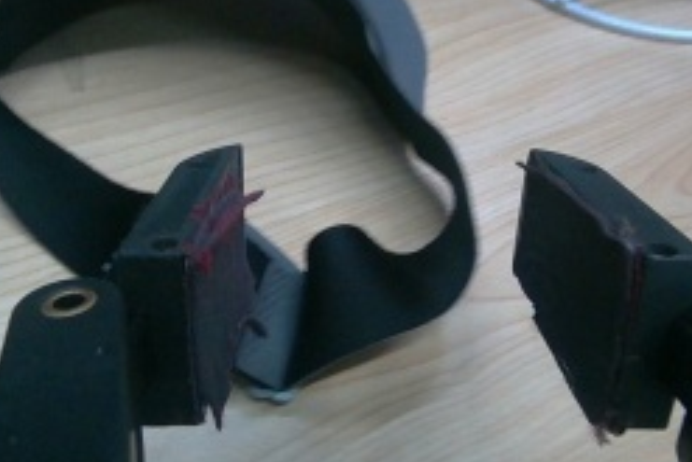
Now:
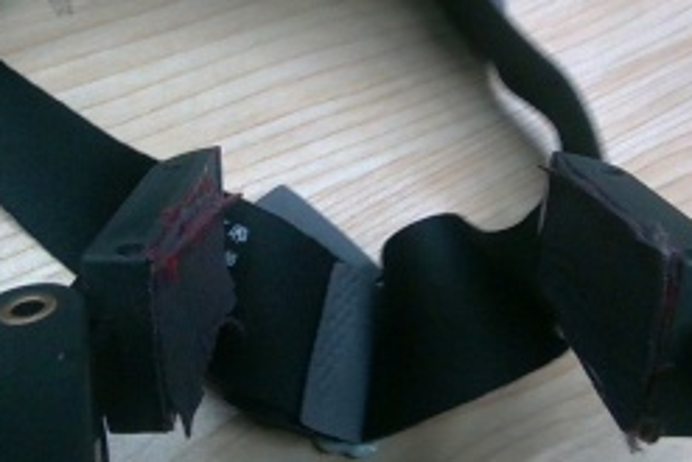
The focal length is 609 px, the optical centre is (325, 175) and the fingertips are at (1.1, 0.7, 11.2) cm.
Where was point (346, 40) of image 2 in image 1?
[296, 119]
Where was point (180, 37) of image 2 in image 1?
[167, 111]
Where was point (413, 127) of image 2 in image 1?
[343, 182]
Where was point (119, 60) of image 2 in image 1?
[118, 125]
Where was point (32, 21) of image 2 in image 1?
[52, 94]
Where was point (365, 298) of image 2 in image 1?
[292, 288]
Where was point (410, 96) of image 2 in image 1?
[343, 160]
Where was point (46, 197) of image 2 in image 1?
[61, 218]
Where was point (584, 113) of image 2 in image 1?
[466, 181]
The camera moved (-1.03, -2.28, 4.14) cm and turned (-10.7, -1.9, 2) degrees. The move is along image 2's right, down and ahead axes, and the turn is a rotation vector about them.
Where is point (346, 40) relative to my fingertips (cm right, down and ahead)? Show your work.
Same point in image 1: (296, 119)
Lens distortion: small
Corrected for the turn = (296, 119) rotated by (10.7, 1.9, -2) degrees = (312, 2)
Parallax in y = 2 - 40 = -38 px
Pixels from centre = 2 - 175 = -173 px
Depth = (focal length * move down - pixels from centre * move ahead) / parallax = (609 * (-2.28) - (-173) * 4.14) / (-38) = (-1388.52 - (-716.22)) / (-38) = -672.3 / (-38) = 17.7 cm
Right of the camera = (x - centre x) * depth / focal length = (346 - 325) * 17.7 / 609 = 0.6 cm
Down from the camera = (y - centre y) * depth / focal length = (40 - 175) * 17.7 / 609 = -3.9 cm
Offset = (right, down, depth) - fingertips = (0.6, -3.9, 17.7) - (1.1, 0.7, 11.2) = (-0.5, -4.6, 6.5) cm
Between the fingers? no
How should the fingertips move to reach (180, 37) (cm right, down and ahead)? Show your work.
Same point in image 1: (167, 111)
Lens distortion: small
Corrected for the turn = (167, 111) rotated by (10.7, 1.9, -2) degrees = (179, -1)
Parallax in y = -1 - 37 = -38 px
Pixels from centre = -1 - 175 = -176 px
Depth = (focal length * move down - pixels from centre * move ahead) / parallax = (609 * (-2.28) - (-176) * 4.14) / (-38) = (-1388.52 - (-728.64)) / (-38) = -659.88 / (-38) = 17.4 cm
Right of the camera = (x - centre x) * depth / focal length = (180 - 325) * 17.4 / 609 = -4.1 cm
Down from the camera = (y - centre y) * depth / focal length = (37 - 175) * 17.4 / 609 = -3.9 cm
Offset = (right, down, depth) - fingertips = (-4.1, -3.9, 17.4) - (1.1, 0.7, 11.2) = (-5.2, -4.6, 6.2) cm
Between the fingers? no
